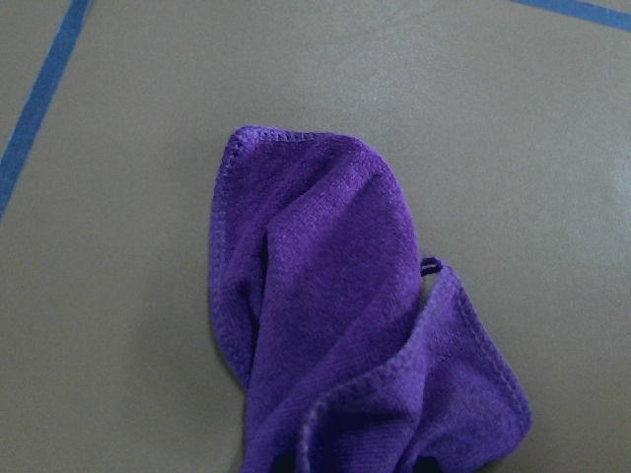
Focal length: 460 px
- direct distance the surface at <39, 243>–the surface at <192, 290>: 6.2 cm
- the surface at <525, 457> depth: 17.1 cm
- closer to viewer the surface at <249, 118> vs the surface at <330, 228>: the surface at <330, 228>
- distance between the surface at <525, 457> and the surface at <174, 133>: 18.9 cm
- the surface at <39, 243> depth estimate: 17.7 cm
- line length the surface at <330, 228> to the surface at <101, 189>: 9.5 cm
